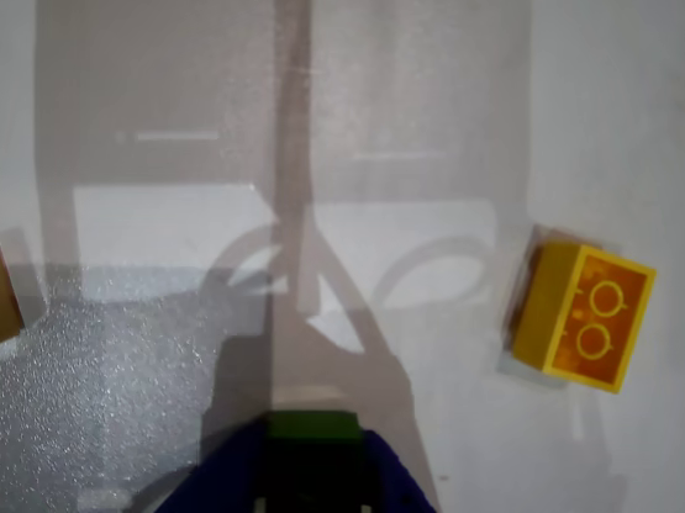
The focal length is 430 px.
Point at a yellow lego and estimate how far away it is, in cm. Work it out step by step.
Pixel: (589, 294)
Endpoints: (563, 377), (601, 252)
Size in the image = sqrt((601 - 563)^2 + (377 - 252)^2) = 131 px
Physical size: about 2.9 cm
Distance = focal length * physical size / size in the image = 430 * 2.9 / 131 = 9.5 cm
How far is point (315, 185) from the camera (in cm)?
10.0
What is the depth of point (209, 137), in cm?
9.7
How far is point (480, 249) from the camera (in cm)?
10.6
